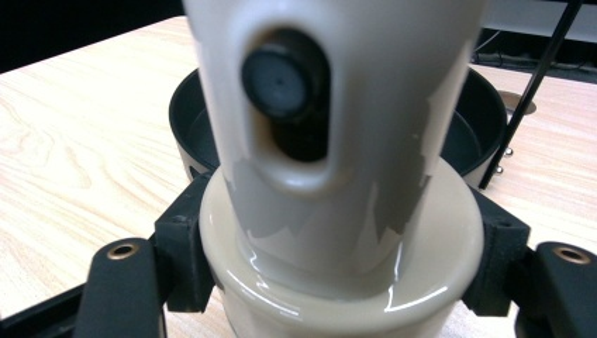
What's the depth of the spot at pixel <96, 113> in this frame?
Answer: roughly 302 millimeters
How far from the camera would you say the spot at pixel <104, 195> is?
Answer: roughly 217 millimeters
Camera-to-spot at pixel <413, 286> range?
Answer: roughly 62 millimeters
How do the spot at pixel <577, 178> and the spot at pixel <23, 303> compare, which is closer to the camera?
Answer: the spot at pixel <23, 303>
